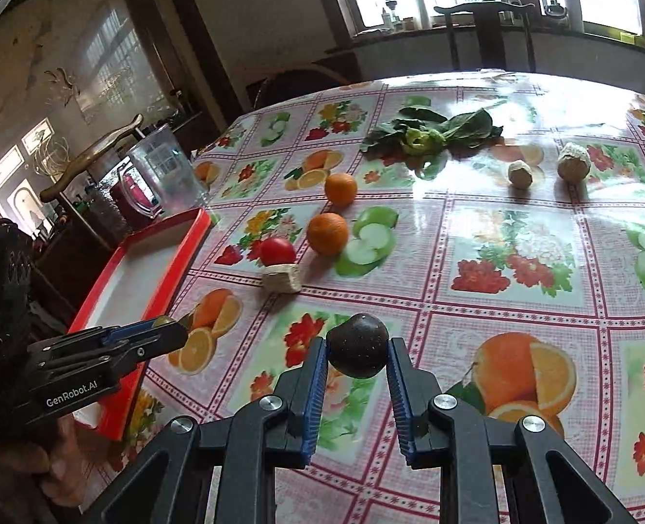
Depth check: which is nearer the camera, pixel [279, 20] or the dark round fruit near [358, 345]? Reply in plain English. Of pixel [279, 20] and the dark round fruit near [358, 345], the lower depth value goes to the dark round fruit near [358, 345].
Depth check: which is nearer the camera, pixel [174, 73] or pixel [257, 225]? Reply in plain English. Of pixel [174, 73] and pixel [257, 225], the lower depth value goes to pixel [257, 225].
Depth check: which is nearer the camera, pixel [406, 39] or pixel [563, 222]? Reply in plain English. Of pixel [406, 39] and pixel [563, 222], the lower depth value goes to pixel [563, 222].
Depth check: which is nearer the camera, pixel [111, 362] or pixel [166, 52]? Reply in plain English. Of pixel [111, 362] and pixel [166, 52], the lower depth value goes to pixel [111, 362].
Q: distance between the dark round fruit near [358, 345] and pixel [174, 73]? Reply in plain English. The Euclidean distance from the dark round fruit near [358, 345] to pixel [174, 73] measures 187 cm.
